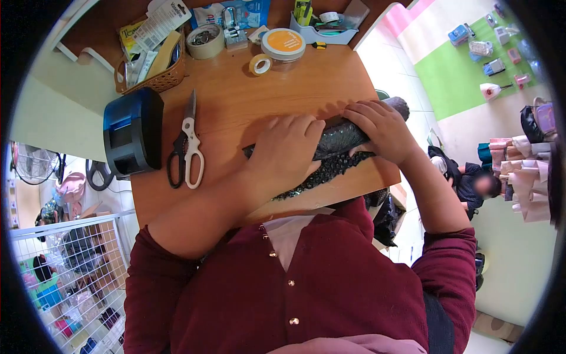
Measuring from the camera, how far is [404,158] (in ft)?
0.885

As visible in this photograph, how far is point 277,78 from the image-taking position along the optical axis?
34.2 cm

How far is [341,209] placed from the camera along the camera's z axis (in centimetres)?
46.1

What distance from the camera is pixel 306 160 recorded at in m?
0.248

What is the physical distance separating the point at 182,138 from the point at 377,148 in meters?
0.362

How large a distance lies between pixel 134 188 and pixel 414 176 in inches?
22.12

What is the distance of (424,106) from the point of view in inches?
47.85

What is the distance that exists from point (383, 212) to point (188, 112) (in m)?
0.858

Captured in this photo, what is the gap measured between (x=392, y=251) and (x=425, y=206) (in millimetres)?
1157

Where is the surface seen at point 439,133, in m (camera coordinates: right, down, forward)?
(1.508, -0.484, 1.230)

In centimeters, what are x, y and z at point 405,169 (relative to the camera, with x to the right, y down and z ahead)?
(22.6, -2.5, 28.5)

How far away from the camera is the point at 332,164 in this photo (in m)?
0.340

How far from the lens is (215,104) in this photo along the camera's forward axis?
1.042ft

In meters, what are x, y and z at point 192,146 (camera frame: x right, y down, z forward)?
(-0.170, -0.068, 0.301)

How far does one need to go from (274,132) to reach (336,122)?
11.7 cm

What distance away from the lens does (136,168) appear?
0.856 feet

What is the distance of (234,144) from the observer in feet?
1.052
